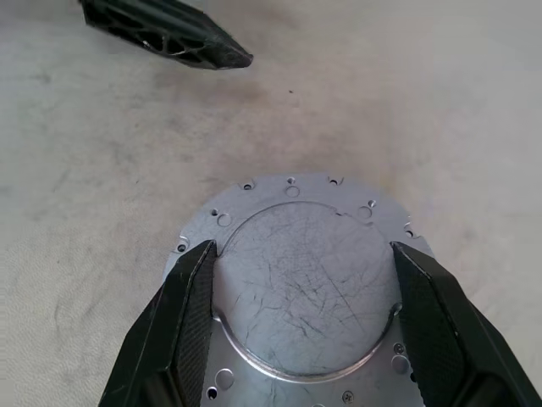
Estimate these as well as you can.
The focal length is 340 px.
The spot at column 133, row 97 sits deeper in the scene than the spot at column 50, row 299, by 52 millimeters.
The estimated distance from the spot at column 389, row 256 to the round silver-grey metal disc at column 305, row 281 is 28 millimeters.
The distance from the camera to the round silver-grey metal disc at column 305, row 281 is 98 millimeters.
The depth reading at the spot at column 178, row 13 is 149 millimeters.
